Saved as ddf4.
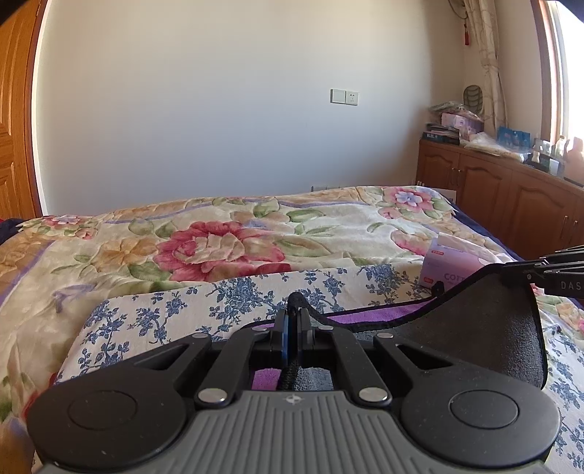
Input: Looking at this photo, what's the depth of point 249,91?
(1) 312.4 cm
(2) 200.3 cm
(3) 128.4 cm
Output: 3
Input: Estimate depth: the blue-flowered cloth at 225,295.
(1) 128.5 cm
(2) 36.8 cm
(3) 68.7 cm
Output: 2
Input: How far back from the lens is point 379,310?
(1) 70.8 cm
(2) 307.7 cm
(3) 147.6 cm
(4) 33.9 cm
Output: 4
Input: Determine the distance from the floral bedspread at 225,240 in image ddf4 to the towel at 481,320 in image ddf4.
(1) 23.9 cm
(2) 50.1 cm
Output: 2
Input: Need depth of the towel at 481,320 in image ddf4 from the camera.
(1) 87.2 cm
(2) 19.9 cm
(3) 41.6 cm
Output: 2
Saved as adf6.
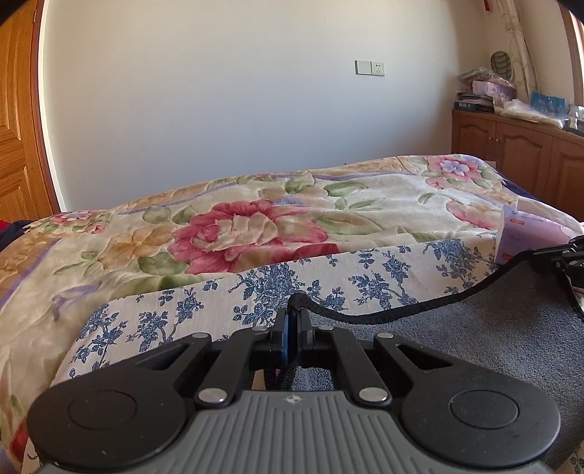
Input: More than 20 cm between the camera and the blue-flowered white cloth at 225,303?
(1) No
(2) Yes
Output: 2
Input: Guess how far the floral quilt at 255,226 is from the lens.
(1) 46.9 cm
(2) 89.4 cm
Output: 1
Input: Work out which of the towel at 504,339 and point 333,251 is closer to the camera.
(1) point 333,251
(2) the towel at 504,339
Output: 2
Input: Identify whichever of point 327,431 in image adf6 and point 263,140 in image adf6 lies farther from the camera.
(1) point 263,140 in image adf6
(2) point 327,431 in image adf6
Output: 1
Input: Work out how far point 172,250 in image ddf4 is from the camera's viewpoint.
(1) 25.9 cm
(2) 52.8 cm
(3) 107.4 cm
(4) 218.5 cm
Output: 2
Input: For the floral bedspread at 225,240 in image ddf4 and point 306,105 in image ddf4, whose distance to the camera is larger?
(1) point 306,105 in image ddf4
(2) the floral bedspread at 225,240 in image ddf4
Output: 1
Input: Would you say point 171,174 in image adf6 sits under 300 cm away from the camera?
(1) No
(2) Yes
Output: 2
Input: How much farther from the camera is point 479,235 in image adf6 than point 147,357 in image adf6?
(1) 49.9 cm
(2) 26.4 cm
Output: 2
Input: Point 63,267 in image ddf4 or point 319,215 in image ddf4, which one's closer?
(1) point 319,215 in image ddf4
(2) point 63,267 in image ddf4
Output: 2
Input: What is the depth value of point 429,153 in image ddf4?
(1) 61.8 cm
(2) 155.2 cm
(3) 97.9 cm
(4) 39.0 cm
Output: 2
